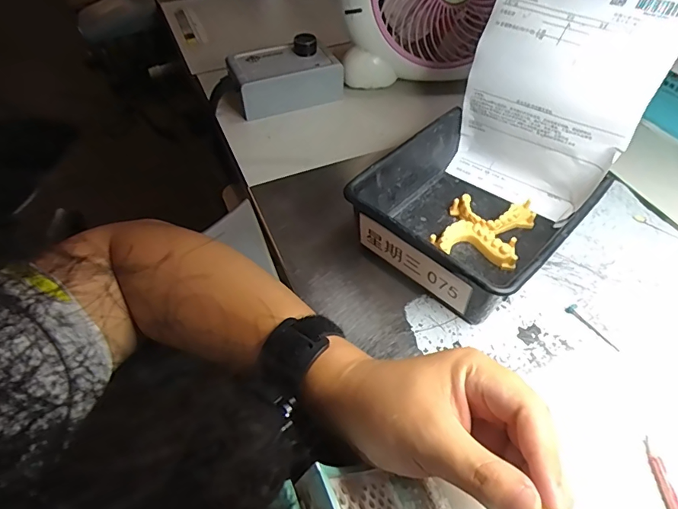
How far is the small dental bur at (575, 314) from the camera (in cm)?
36.7
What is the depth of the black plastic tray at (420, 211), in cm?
40.5
